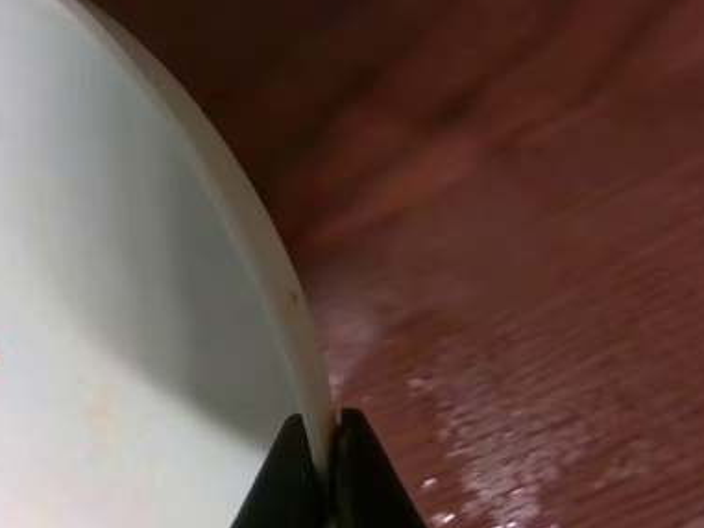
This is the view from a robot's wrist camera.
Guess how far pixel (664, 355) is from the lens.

Approximately 18.9 cm.

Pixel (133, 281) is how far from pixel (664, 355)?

Estimated: 15.9 cm.

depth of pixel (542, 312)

I'd estimate 18.9 cm.

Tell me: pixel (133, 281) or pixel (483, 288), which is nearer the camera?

Pixel (133, 281) is closest.

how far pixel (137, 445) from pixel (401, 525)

It's about 7.4 cm.

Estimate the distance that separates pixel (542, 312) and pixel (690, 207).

Best guess: 5.2 cm.

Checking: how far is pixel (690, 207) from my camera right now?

The camera is 18.1 cm from pixel (690, 207).

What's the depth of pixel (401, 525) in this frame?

Looks like 6.2 cm.

